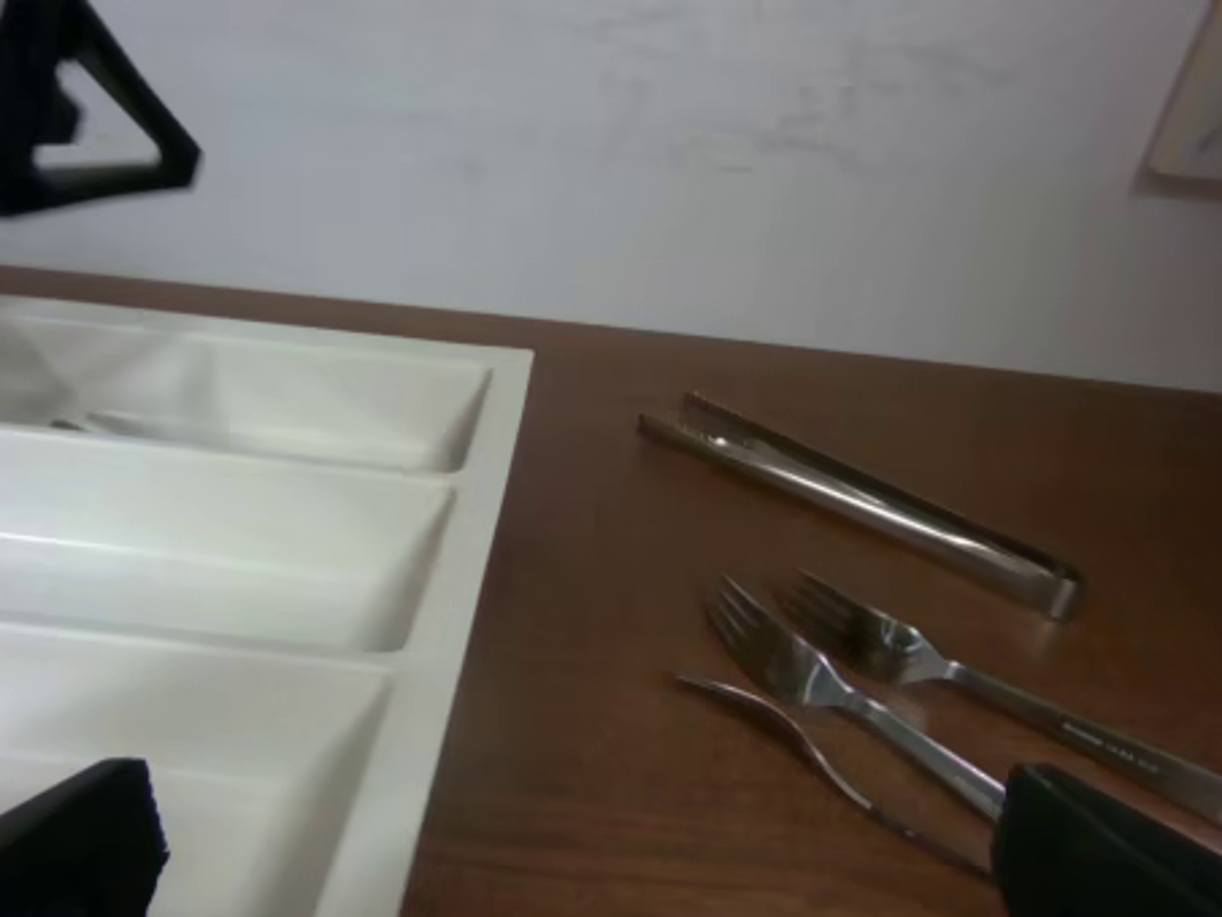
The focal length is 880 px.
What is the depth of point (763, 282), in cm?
59.4
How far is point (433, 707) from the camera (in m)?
0.241
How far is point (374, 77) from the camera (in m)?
0.537
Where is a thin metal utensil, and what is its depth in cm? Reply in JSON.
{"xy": [723, 691], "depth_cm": 32.5}
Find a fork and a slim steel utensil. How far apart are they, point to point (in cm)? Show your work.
Fork: pixel (890, 650), depth ≈ 34.0 cm
Slim steel utensil: pixel (712, 431), depth ≈ 48.7 cm
Gap in the image plane ≈ 10.4 cm
Depth gap = 48.7 − 34.0 = 14.7 cm
Distance = √(gap in the image plane² + depth gap²) = √(10.4² + 14.7²) = 18.0 cm
